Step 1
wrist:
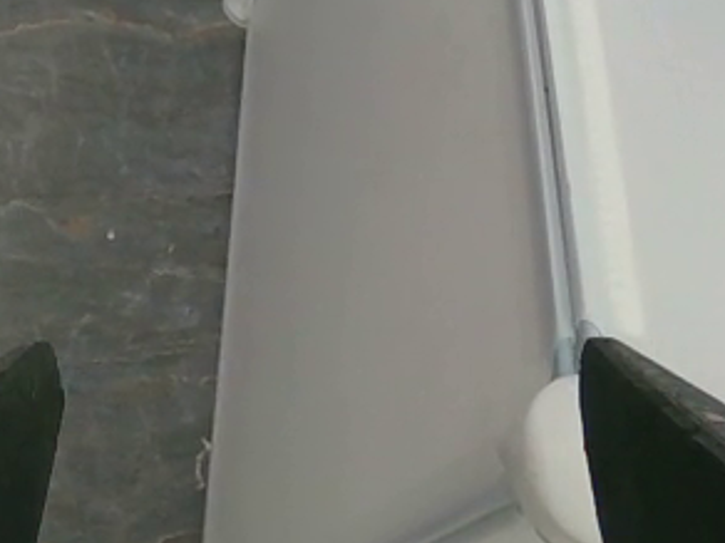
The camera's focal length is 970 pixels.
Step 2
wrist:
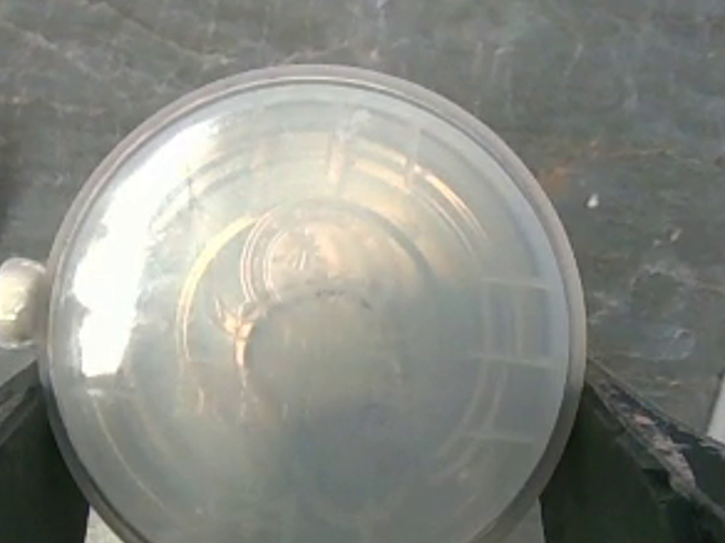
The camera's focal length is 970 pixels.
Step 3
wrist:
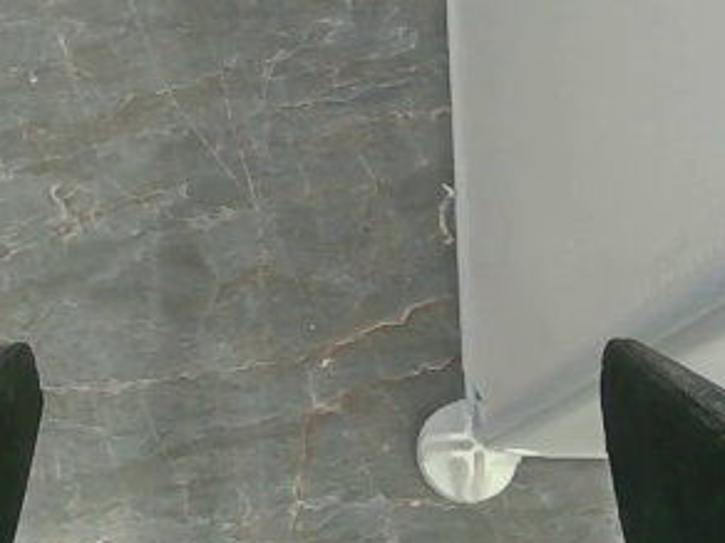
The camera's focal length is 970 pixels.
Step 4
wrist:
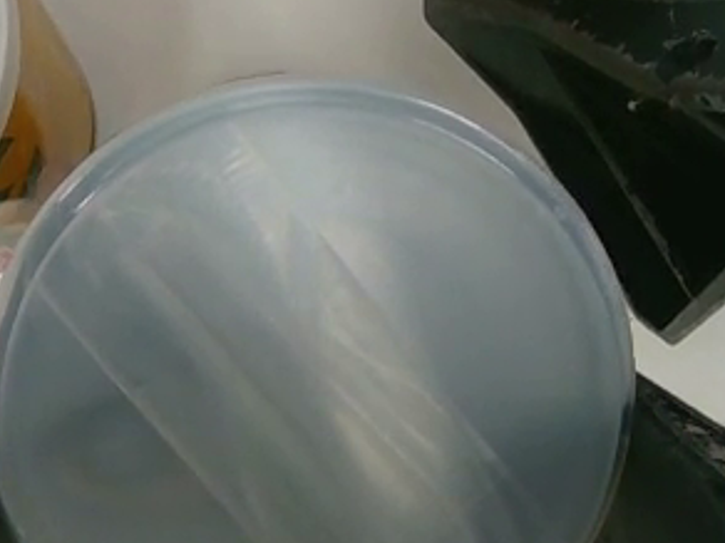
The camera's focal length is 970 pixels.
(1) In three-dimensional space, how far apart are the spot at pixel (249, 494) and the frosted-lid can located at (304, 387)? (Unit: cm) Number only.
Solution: 1.3
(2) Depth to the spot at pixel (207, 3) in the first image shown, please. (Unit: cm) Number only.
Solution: 62.0
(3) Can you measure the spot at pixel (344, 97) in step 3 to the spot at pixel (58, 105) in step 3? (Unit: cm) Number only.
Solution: 11.3
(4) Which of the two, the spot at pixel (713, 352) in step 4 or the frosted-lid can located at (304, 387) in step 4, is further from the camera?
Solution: spot at pixel (713, 352) in step 4
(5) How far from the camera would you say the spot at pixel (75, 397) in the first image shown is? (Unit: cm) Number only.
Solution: 47.1
